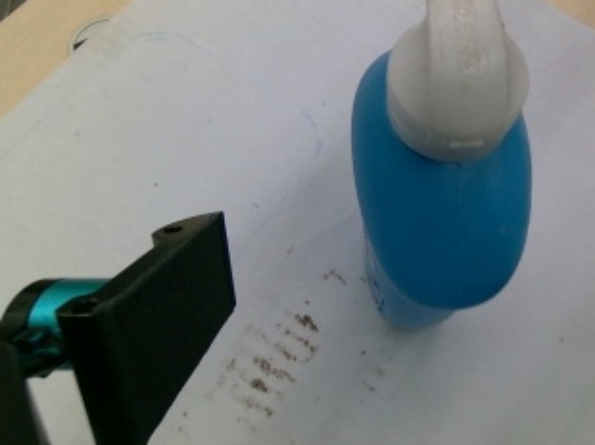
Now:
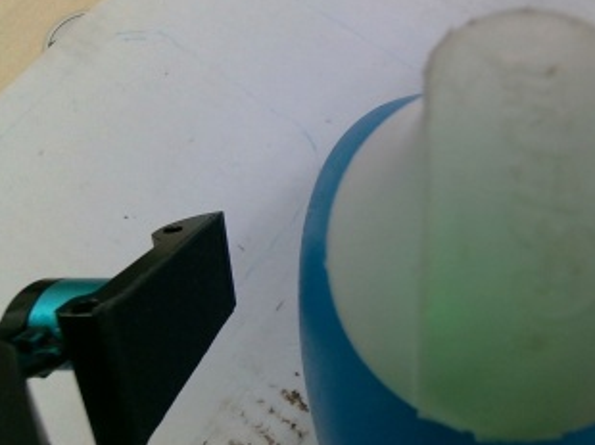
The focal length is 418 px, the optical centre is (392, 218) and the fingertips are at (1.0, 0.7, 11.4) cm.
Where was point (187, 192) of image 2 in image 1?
[207, 163]
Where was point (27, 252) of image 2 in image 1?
[70, 215]
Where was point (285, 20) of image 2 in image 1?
[284, 24]
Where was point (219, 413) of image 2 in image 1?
[245, 336]
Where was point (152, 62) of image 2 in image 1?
[172, 58]
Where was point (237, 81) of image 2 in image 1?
[246, 73]
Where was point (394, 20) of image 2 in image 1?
[374, 24]
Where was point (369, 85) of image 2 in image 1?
[356, 75]
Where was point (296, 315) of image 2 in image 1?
[305, 256]
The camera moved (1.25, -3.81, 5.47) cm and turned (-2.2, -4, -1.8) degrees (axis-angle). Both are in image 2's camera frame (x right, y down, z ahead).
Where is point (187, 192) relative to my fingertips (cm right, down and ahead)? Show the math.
In image 1: (207, 163)
Lens distortion: small
With the camera's turn undone = (207, 163) rotated by (2.2, 4, 1.8) degrees = (242, 143)
Disparity in x = 242 - 187 = 55 px
Pixels from centre = 242 - 392 = -150 px
Depth = (focal length · move right - pixels from centre · move ahead) / disparity = (418 · 1.25 - (-150) · 5.47) / 55 = (522.5 - (-820.5)) / 55 = 1343 / 55 = 24.4 cm
Right of the camera = (x - centre x) · depth / focal length = (187 - 392) · 24.4 / 418 = -12.0 cm
Down from the camera = (y - centre y) · depth / focal length = (192 - 218) · 24.4 / 418 = -1.5 cm
From the fingertips = (right, down, depth) - fingertips = (-12.0, -1.5, 24.4) - (1.0, 0.7, 11.4) = (-13.0, -2.2, 13.0) cm
Would the fingertips close on that exact spot? no
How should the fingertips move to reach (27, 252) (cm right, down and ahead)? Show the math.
In image 1: (70, 215)
Lens distortion: small
With the camera's turn undone = (70, 215) rotated by (2.2, 4, 1.8) degrees = (114, 190)
Disparity in x = 114 - 27 = 87 px
Pixels from centre = 114 - 392 = -278 px
Depth = (focal length · move right - pixels from centre · move ahead) / disparity = (418 · 1.25 - (-278) · 5.47) / 87 = (522.5 - (-1520.66)) / 87 = 2043.16 / 87 = 23.5 cm
Right of the camera ≈ -20.7 cm
Down from the camera ≈ 1.9 cm
From the fingertips = (right, down, depth) - fingertips = (-20.7, 1.9, 23.5) - (1.0, 0.7, 11.4) = (-21.7, 1.2, 12.1) cm
Would the fingertips close on that exact spot? no
